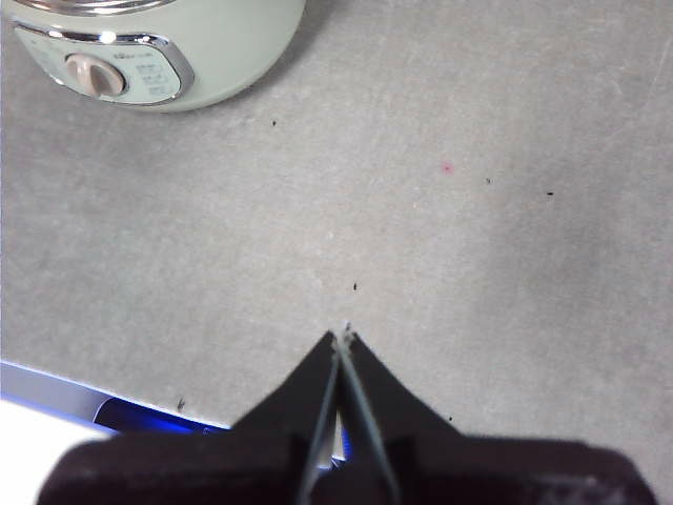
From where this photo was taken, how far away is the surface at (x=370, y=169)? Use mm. 417
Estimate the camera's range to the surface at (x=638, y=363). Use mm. 375
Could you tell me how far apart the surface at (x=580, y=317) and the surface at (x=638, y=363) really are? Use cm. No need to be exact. 6
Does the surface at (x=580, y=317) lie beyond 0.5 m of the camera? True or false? False.
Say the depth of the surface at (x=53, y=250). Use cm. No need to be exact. 40
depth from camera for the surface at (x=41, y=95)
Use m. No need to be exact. 0.43
